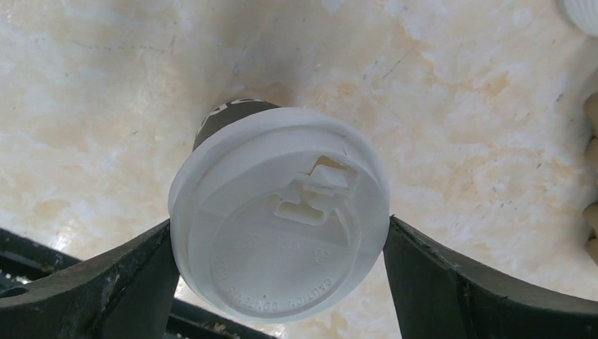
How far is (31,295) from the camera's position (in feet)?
0.23

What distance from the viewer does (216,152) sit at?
0.384 ft

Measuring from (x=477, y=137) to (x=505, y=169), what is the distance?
44 mm

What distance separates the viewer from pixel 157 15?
0.649ft

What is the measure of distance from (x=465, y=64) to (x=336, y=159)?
0.18m

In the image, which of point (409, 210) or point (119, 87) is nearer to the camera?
point (119, 87)

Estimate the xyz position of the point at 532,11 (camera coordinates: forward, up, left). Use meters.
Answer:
(0.237, 0.105, -0.156)

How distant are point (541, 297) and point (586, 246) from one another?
353 millimetres

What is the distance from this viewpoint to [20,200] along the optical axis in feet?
0.74

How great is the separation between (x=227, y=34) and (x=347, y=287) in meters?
0.16

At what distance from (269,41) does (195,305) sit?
0.21 metres

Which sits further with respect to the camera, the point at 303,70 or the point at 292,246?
the point at 303,70

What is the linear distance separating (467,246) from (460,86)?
147 millimetres

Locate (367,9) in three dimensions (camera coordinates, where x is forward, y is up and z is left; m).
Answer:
(0.218, 0.098, -0.042)

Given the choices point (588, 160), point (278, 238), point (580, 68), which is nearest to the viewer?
point (278, 238)

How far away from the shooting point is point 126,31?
198 millimetres

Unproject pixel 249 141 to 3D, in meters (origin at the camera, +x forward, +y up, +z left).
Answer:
(0.116, 0.009, 0.016)

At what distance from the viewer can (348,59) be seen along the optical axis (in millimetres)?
228

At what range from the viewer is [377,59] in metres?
0.23

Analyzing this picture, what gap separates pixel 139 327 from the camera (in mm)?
101

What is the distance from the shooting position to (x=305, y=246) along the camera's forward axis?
130mm

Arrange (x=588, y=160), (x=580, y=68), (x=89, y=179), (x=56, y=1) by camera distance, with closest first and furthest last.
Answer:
(x=56, y=1), (x=89, y=179), (x=580, y=68), (x=588, y=160)

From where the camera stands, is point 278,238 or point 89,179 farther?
point 89,179
